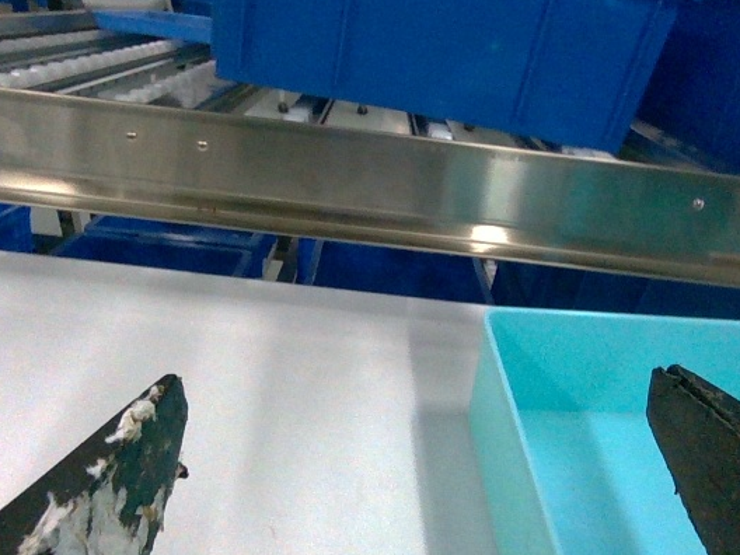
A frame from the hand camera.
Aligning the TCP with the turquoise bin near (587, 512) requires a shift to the right.
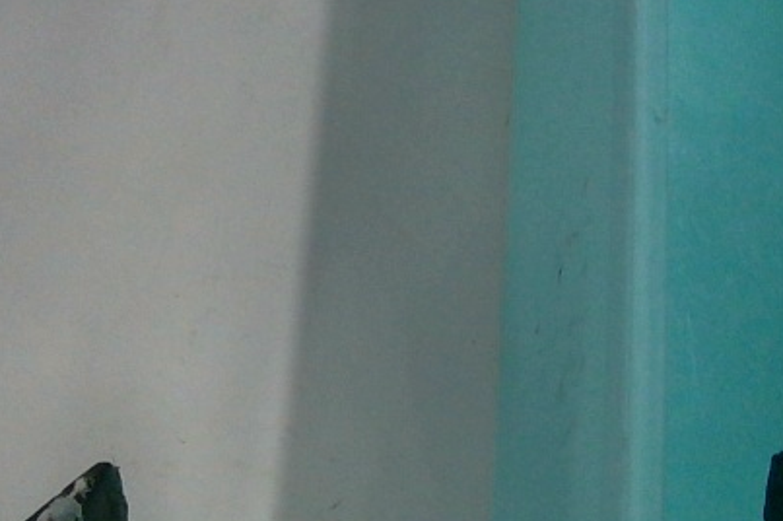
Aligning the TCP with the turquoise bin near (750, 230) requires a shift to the right.
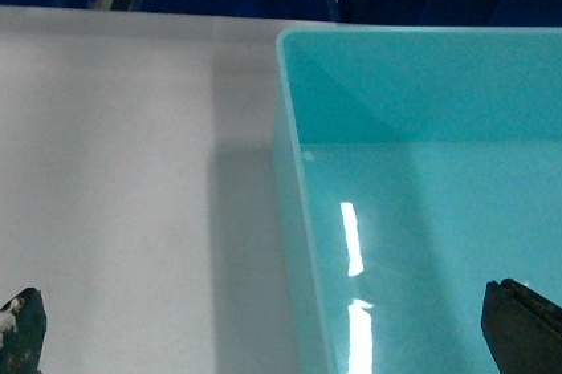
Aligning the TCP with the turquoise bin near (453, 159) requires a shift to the right.
